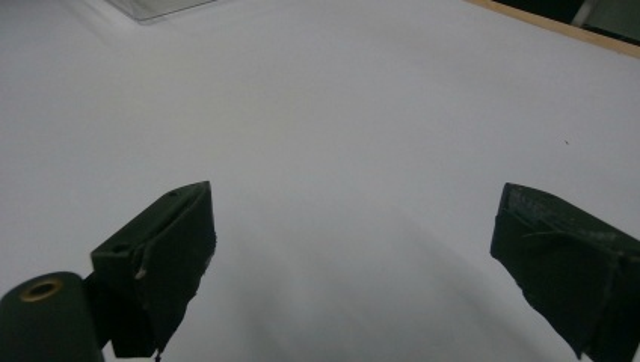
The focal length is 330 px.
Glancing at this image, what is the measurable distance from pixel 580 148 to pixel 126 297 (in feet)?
0.88

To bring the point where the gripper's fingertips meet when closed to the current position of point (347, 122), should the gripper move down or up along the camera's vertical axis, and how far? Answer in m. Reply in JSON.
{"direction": "up", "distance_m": 0.047}

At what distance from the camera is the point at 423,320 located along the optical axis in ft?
0.46

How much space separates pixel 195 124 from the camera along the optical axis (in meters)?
0.22

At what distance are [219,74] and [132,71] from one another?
0.07 meters

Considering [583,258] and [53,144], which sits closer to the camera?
[583,258]

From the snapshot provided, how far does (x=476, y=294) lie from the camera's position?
14.8cm

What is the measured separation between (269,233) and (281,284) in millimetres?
28

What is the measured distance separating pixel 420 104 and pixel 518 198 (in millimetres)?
178

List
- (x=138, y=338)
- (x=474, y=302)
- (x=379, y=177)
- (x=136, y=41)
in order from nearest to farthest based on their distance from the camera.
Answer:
(x=138, y=338), (x=474, y=302), (x=379, y=177), (x=136, y=41)

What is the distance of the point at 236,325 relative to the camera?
0.14 m

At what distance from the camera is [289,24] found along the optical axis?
328mm

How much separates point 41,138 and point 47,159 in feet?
0.08

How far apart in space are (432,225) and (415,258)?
23mm

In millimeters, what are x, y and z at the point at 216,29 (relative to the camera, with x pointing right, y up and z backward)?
(-99, 146, -315)

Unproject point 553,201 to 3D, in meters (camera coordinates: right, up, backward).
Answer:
(0.056, -0.005, -0.078)

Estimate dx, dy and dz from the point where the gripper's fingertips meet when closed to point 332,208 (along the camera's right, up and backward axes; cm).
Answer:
(-0.2, -0.9, -6.5)

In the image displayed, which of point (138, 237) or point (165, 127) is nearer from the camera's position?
point (138, 237)

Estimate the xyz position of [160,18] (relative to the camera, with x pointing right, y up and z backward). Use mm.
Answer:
(-159, 163, -327)

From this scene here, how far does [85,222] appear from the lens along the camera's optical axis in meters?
0.17

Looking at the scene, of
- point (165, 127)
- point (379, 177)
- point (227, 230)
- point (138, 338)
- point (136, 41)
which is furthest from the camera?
point (136, 41)

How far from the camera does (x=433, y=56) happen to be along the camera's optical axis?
297 millimetres

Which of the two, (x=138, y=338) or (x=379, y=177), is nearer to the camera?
(x=138, y=338)

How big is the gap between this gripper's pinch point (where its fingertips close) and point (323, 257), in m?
0.06

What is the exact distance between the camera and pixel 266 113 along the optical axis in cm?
23.1

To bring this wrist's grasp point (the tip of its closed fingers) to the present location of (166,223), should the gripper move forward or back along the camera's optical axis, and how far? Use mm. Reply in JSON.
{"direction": "back", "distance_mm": 41}

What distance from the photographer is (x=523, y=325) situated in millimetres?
139
